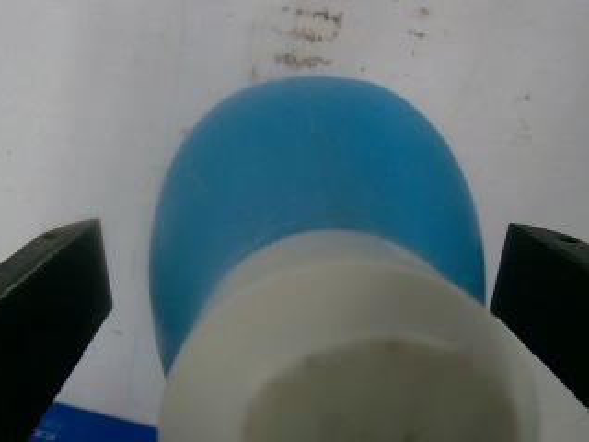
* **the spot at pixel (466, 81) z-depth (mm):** 210
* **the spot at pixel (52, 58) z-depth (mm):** 198
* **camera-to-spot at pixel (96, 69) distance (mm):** 200
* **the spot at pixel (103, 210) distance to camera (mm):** 214
